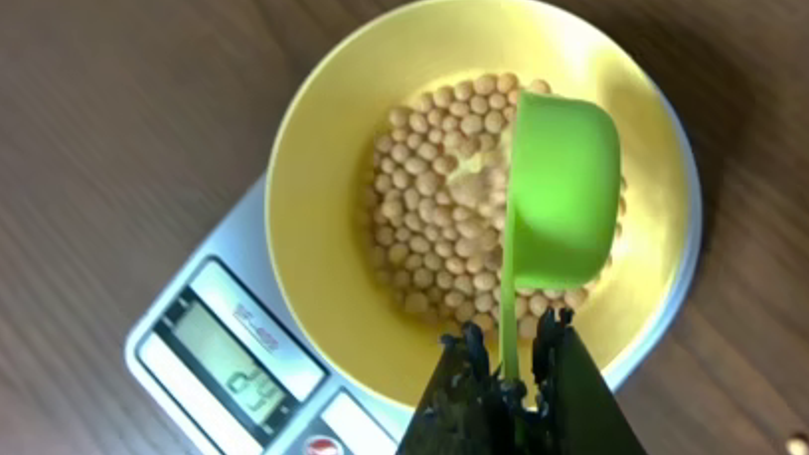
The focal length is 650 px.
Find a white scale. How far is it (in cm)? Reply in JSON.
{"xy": [291, 430], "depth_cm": 24.2}
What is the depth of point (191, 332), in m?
0.252
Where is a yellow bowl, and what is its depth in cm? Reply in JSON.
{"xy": [450, 38], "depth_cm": 20.5}
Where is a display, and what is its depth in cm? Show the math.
Position in the image: (255, 392)
Opposite edges: (183, 317), (272, 410)
Span in the image = sqrt((272 - 183)**2 + (410 - 317)**2) = 129 px
Actual span ~ 5.1 cm
Distance = focal length * actual span / span in the image = 650 * 5.1 / 129 = 25.7 cm
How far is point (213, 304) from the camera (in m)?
0.251
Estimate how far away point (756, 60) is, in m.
0.260
